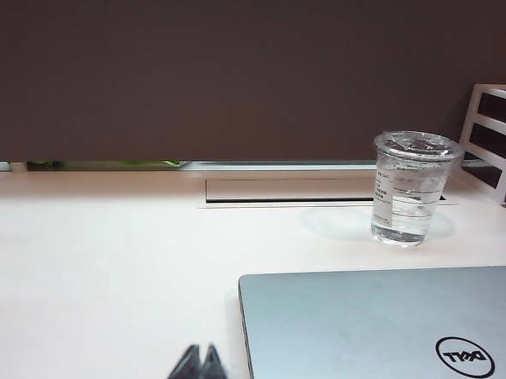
To get to the laptop lid, what vertical direction in the photo does the cup need to move in?
1. up
2. down

2

which direction does the cup need to go to line up with the gripper, right or left as seen in the picture?
1. right
2. left

2

Based on this photo, does the laptop lid appear left of the end effector?
1. Yes
2. No

2

Would going 10 centimeters forward leave the gripper's fingertips short of the cup?
1. Yes
2. No

1

